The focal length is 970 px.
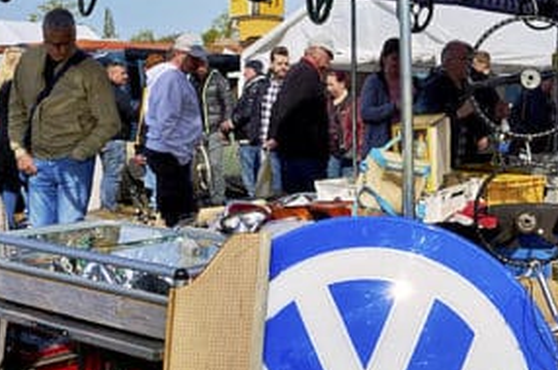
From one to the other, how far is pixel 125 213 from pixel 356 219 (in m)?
4.52

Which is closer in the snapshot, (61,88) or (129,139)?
(61,88)

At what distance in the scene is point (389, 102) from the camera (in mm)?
6826

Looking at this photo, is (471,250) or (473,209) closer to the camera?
(471,250)

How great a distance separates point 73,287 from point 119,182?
7.84 metres

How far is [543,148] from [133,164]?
6306 mm

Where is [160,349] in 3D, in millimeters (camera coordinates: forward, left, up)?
(3146, 371, -526)

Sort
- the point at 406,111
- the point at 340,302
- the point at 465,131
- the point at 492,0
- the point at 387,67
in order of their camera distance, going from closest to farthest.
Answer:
the point at 340,302 → the point at 406,111 → the point at 465,131 → the point at 387,67 → the point at 492,0

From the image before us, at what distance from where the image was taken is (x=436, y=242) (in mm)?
2825

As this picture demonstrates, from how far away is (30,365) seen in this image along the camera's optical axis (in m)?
4.68

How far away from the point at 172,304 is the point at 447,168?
1695 millimetres

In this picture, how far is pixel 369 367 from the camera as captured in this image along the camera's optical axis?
109 inches

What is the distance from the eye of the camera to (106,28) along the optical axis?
64.9 metres

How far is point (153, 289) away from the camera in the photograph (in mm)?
3358

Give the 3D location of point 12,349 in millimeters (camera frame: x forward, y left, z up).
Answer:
(4572, 1198, -750)

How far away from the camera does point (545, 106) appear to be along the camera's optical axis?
28.4 ft

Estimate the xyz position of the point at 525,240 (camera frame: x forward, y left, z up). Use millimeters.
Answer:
(4326, -1126, -254)

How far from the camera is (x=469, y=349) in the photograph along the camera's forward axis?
9.10 ft

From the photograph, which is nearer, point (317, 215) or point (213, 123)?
point (317, 215)

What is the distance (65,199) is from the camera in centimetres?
629

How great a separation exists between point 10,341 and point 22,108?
2145 millimetres

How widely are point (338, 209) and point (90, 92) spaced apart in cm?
231

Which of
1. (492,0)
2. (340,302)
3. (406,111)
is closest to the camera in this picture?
(340,302)
